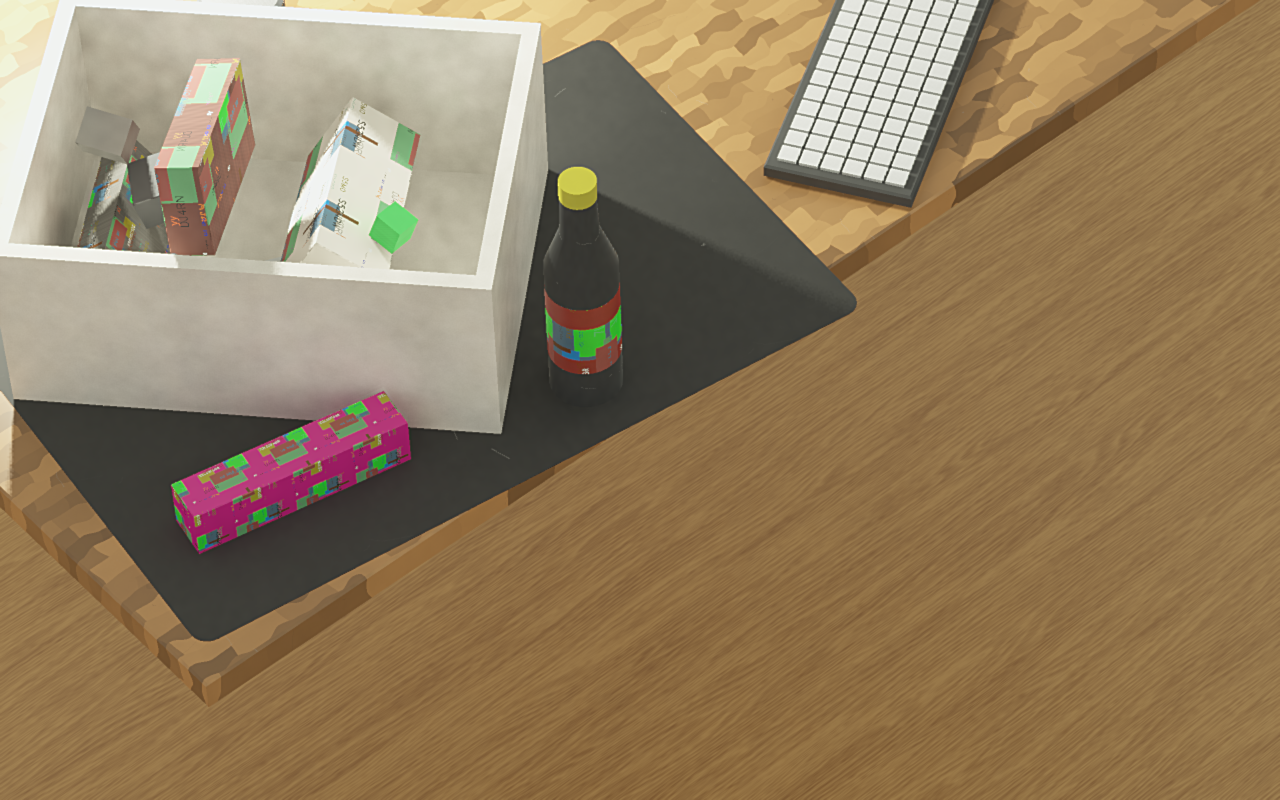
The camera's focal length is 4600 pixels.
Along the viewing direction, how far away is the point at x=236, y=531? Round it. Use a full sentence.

In camera coordinates, the point at x=236, y=531 has a depth of 3.6 m.

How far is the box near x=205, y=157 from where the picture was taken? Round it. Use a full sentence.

The distance between the lens and the box near x=205, y=157 is 3.6 m.

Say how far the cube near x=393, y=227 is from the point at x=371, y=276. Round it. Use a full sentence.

The distance from the cube near x=393, y=227 to the point at x=371, y=276 is 0.1 m.

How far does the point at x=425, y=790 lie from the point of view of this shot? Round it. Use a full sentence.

From the viewpoint of this photo, the point at x=425, y=790 is 4.5 m away.

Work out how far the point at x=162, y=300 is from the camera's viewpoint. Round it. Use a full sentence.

The point at x=162, y=300 appears at a camera distance of 3.6 m.

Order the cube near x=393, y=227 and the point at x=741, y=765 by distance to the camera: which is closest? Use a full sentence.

The cube near x=393, y=227 and the point at x=741, y=765 differ in depth, and the closer of them is the cube near x=393, y=227.

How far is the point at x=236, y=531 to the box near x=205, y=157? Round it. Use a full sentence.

The distance from the point at x=236, y=531 to the box near x=205, y=157 is 0.3 m.

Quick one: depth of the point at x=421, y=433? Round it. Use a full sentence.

In this image, the depth of the point at x=421, y=433 is roughly 3.7 m.

